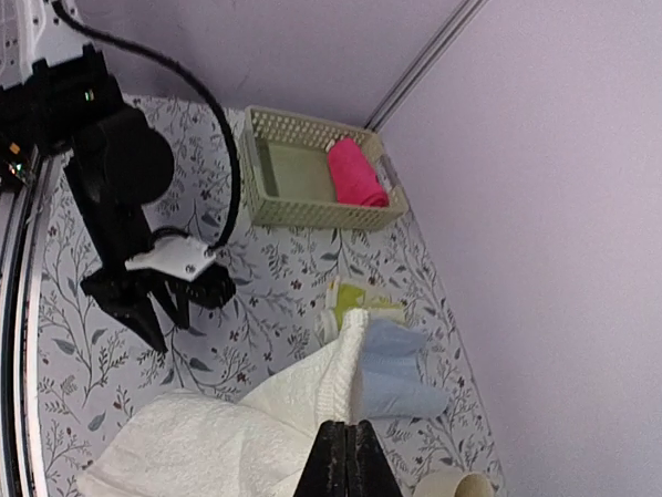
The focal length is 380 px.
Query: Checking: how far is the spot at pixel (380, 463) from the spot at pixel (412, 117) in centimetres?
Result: Roughly 85.8 cm
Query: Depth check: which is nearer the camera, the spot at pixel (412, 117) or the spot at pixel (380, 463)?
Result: The spot at pixel (380, 463)
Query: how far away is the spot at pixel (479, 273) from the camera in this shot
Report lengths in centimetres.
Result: Roughly 67.0 cm
